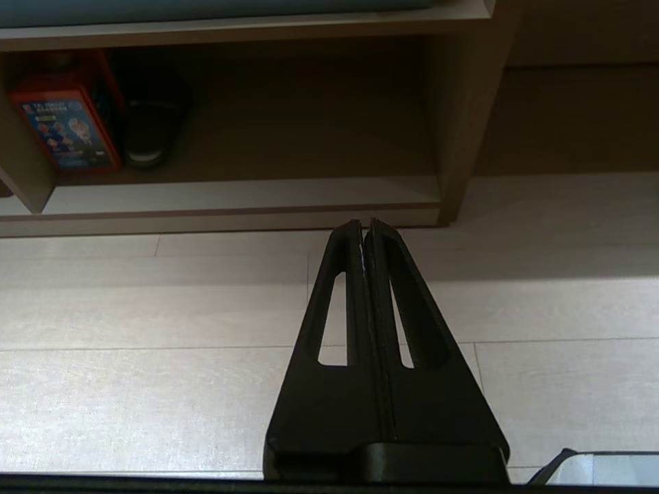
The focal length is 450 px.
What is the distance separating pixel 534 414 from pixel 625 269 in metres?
0.349

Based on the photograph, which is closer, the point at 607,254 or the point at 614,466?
the point at 614,466

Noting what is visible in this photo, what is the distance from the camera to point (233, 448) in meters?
0.681

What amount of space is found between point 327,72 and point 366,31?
529 mm

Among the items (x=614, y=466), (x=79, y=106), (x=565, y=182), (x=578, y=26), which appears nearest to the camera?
(x=614, y=466)

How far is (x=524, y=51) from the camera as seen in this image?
3.750ft

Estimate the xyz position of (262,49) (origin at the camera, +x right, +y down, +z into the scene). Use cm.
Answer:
(-16.5, -48.8, 111.1)

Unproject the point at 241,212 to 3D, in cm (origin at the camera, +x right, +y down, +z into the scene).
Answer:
(-16.8, -6.7, 86.6)

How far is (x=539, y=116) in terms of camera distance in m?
1.080

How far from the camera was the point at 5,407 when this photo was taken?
729 mm

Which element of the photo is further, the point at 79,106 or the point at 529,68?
the point at 529,68

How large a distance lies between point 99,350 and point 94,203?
290mm

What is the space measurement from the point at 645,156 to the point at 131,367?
1.143 m

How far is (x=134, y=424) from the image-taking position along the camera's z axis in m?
0.707

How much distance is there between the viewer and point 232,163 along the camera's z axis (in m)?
0.926

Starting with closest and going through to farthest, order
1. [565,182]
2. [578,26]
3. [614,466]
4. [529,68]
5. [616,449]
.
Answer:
[614,466], [616,449], [565,182], [578,26], [529,68]

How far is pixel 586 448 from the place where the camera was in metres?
0.666

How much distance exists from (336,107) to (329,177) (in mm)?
217

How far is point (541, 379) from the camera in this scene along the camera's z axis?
729 mm

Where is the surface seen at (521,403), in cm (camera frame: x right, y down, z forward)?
(30.5, 24.8, 71.0)

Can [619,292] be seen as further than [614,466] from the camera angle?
Yes

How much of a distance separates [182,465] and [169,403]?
10.2 centimetres

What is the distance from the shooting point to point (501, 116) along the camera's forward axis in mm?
1077
